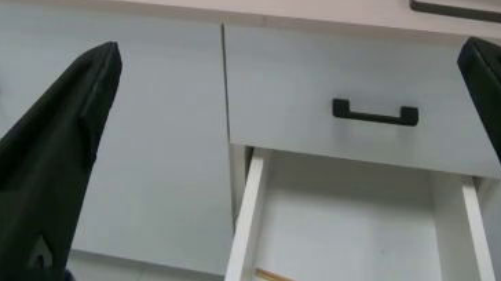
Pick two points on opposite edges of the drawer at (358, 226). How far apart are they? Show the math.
Real span ≈ 32.3 cm
Opposite edges: (237, 226), (482, 226)
Span in pixels = 482 − 237 = 245 px
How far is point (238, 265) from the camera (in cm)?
55.9
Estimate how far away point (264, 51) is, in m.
0.515
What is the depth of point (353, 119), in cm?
54.0
